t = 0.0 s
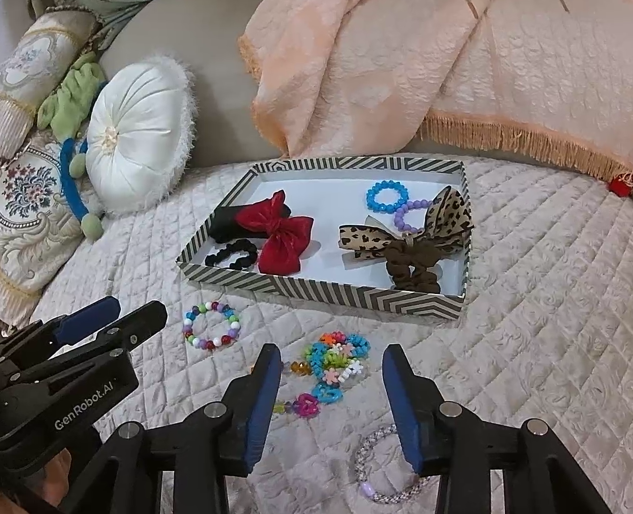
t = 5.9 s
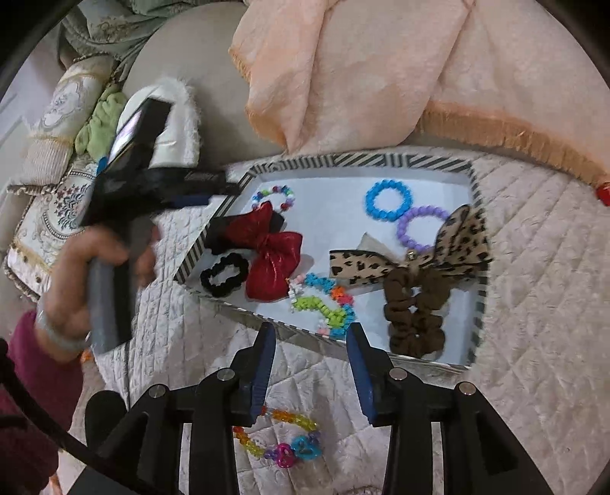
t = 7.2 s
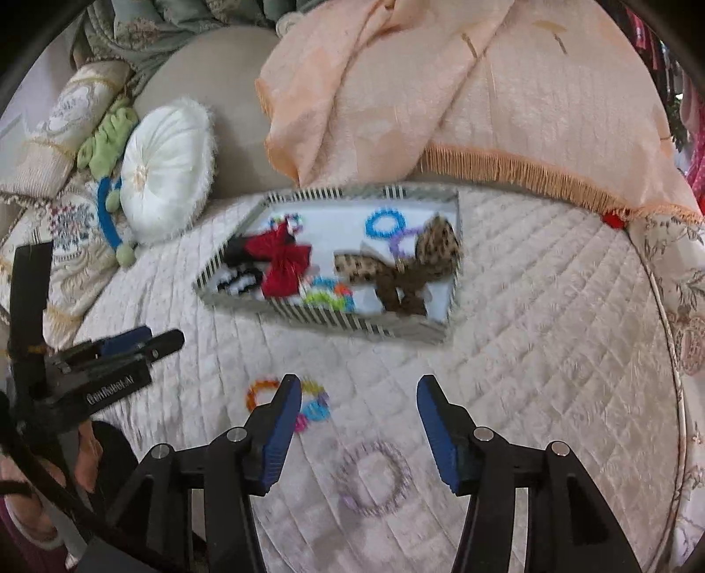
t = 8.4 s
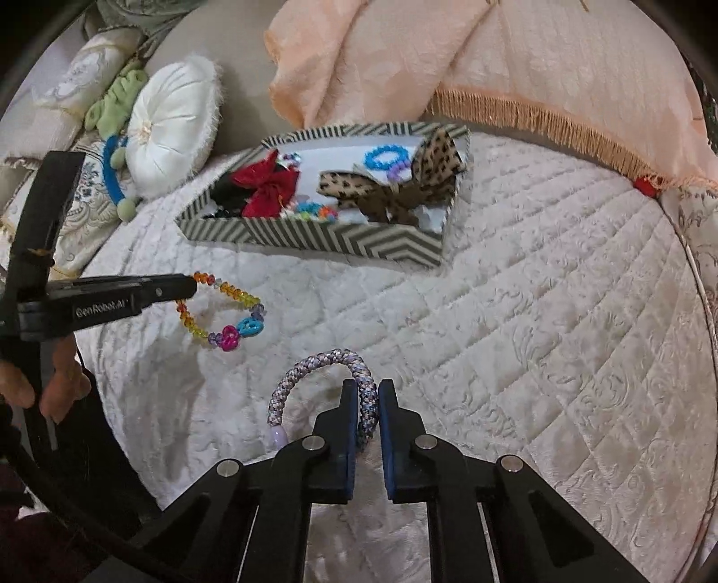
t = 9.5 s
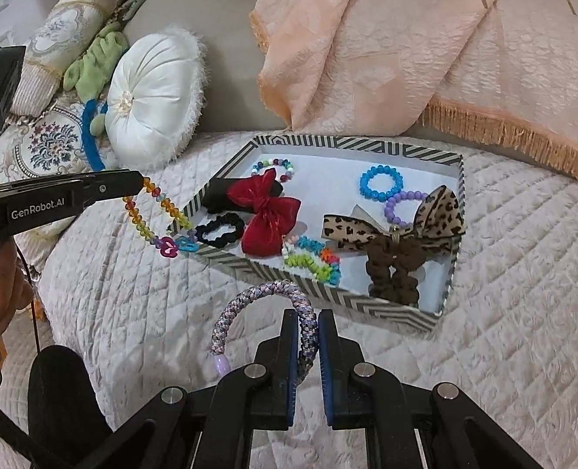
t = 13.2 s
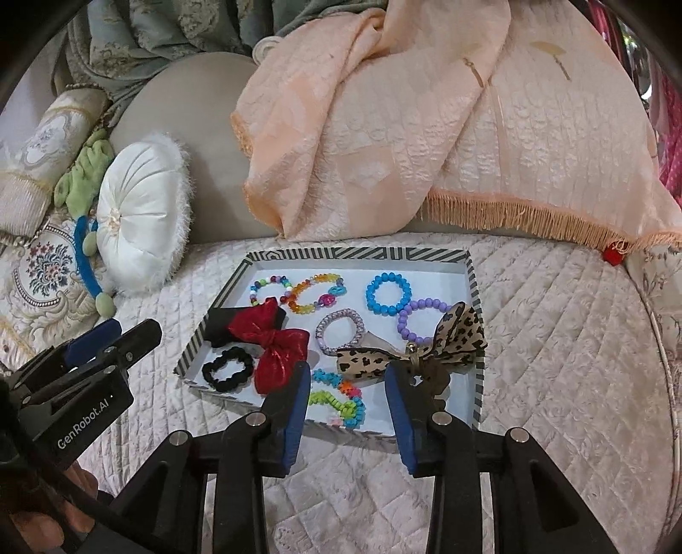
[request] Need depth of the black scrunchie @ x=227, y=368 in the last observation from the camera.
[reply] 298 mm
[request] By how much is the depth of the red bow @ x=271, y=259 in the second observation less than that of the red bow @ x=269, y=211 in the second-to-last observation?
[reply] 71 mm
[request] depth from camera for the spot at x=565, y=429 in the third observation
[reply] 165 mm
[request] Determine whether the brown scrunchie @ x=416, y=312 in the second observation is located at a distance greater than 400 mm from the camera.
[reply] no
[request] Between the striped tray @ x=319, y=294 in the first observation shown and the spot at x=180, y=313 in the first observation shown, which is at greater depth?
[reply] the spot at x=180, y=313 in the first observation shown
